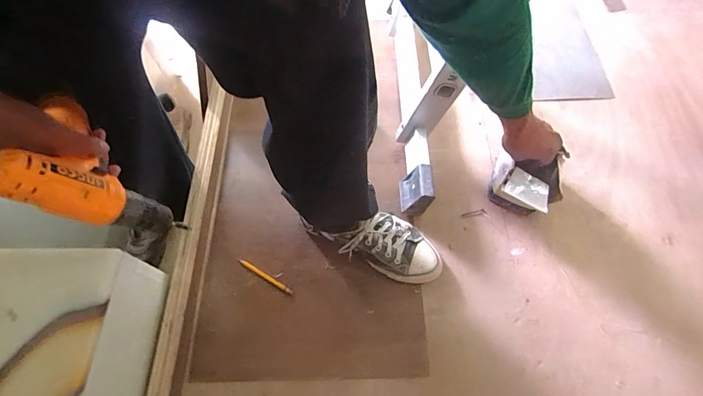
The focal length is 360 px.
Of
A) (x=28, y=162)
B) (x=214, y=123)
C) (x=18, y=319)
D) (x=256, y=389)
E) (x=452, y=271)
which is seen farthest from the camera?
(x=214, y=123)

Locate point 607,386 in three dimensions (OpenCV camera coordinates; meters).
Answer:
(0.431, 0.316, 0.604)

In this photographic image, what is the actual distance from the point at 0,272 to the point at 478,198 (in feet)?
2.643

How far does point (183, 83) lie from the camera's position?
1.367 m

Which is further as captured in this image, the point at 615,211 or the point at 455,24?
the point at 615,211

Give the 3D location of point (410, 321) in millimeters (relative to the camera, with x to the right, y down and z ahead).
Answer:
(107, 223, 649)

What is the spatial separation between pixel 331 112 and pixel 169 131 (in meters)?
0.366

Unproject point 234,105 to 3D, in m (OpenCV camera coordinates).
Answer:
(-0.281, -0.222, 0.867)

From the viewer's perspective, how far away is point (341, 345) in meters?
0.633

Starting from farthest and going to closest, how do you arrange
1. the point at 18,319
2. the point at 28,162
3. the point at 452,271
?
the point at 452,271
the point at 18,319
the point at 28,162

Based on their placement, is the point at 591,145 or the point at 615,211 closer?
the point at 615,211

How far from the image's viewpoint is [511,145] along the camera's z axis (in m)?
0.598

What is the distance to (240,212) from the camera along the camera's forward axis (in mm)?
760

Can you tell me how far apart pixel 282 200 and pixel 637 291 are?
698 millimetres

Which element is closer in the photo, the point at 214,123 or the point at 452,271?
the point at 452,271

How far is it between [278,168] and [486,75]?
0.966 feet

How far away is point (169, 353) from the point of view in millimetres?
604

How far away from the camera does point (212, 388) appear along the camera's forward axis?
62.6 cm

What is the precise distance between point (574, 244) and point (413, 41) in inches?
21.69

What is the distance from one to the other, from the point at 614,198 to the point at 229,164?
0.828m

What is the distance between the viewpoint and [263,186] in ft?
2.571

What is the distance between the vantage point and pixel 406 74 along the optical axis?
837 mm

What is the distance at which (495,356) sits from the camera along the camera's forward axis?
63.1 cm
